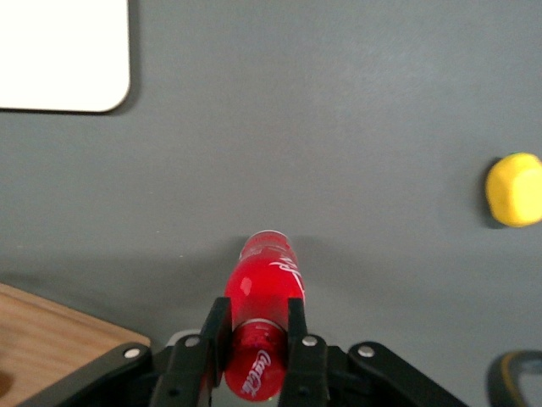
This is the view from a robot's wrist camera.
Which one's nearer, the spot at (508, 145) or the bottle located at (264, 281)? -> bottle located at (264, 281)
Along the viewing direction, how far away is the spot at (122, 102), in millimeters? -> 351
Straight-line distance, the bottle located at (264, 281) to the spot at (38, 281), in millimeters? -> 333
I'd like to know which is nearer the camera: the spot at (60, 313) or the spot at (249, 297). -> spot at (249, 297)
Give me the range from the camera to the spot at (207, 263). Measure in millimeters. -> 380
What is the depth value of the spot at (464, 169), in millimeters? -> 373
At what distance from the camera does the spot at (38, 281) appear, in millimeters? -> 377
